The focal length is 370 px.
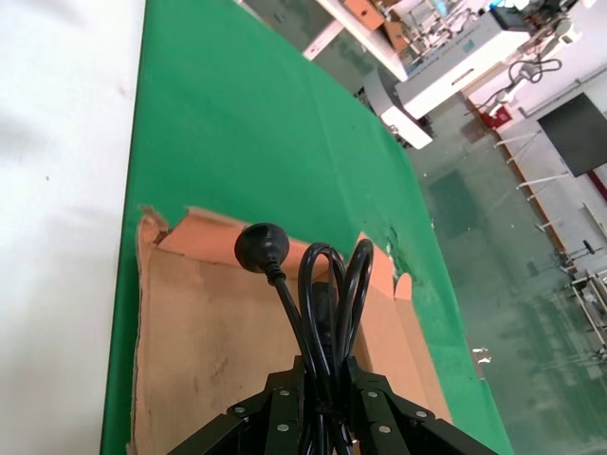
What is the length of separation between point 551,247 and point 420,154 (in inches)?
148.66

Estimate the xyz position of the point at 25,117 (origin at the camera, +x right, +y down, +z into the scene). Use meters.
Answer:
(-0.198, -0.080, 0.259)

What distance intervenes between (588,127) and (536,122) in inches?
32.33

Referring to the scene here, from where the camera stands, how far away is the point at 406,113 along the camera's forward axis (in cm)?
274.0

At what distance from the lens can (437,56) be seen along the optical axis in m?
2.682

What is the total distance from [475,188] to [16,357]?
5.446 m

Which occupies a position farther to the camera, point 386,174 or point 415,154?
point 415,154

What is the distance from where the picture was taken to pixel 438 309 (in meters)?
0.601

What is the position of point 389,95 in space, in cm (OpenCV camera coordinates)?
(60.5, -97.4, 267.7)

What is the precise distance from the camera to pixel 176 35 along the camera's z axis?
0.435 metres

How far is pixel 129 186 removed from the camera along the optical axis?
0.293 meters

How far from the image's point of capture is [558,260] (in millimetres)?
6138

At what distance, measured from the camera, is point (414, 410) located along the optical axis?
0.358ft

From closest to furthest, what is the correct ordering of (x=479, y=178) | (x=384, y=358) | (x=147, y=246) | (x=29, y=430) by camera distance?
1. (x=29, y=430)
2. (x=147, y=246)
3. (x=384, y=358)
4. (x=479, y=178)

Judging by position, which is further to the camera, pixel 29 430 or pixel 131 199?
pixel 131 199

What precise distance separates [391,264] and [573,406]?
15.136 ft

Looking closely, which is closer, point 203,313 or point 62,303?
point 62,303

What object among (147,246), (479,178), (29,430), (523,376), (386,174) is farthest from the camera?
(479,178)

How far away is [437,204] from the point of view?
3.716 metres

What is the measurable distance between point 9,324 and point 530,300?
512.5cm

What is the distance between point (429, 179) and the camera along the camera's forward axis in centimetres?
388.4

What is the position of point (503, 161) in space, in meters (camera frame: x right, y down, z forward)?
(3.666, -1.270, 6.847)

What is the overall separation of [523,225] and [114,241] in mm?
6563
